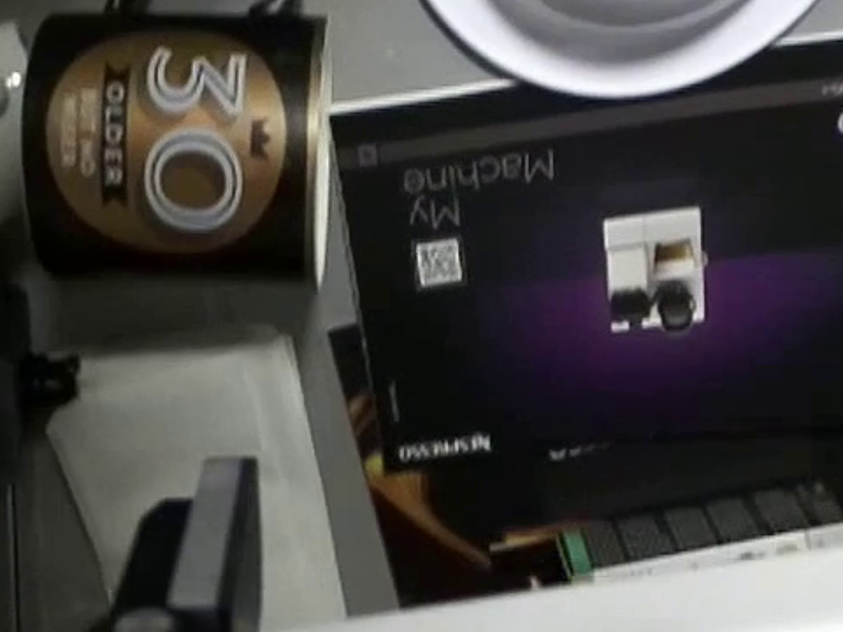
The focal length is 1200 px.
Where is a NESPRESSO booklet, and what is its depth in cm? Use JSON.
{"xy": [634, 262], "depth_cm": 45.4}
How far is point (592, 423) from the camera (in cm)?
48.0
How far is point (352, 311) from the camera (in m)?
0.466
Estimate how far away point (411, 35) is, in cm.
42.7
